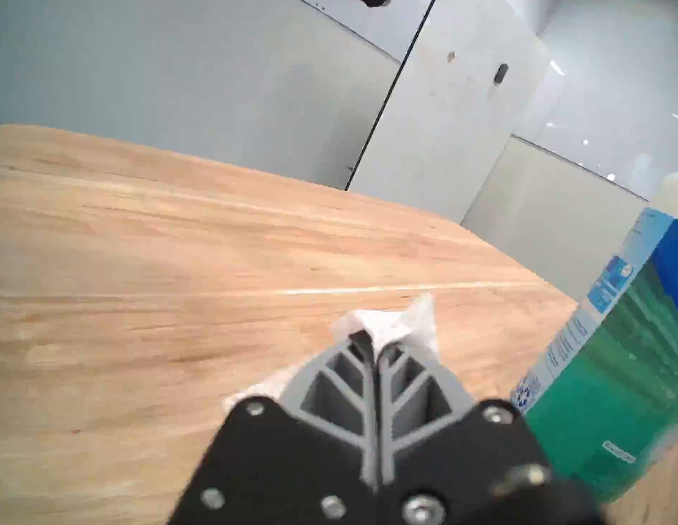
[request] What's the spatial distance between the spot at (150, 42) and the spot at (658, 225)? I need it in mm. A rough figure will do.
[reply] 1733
[request] Identify the one closer to the camera: the spot at (141, 69) or the spot at (676, 274).
[reply] spot at (676, 274)
[request] How far off is the spot at (96, 98) from whoever took this picture? I need it in mm. A rough figure will do.
[reply] 1318
[request] How much depth separates the spot at (421, 463) from the spot at (150, 42)? I need it in mm. A rough figure will do.
[reply] 1236
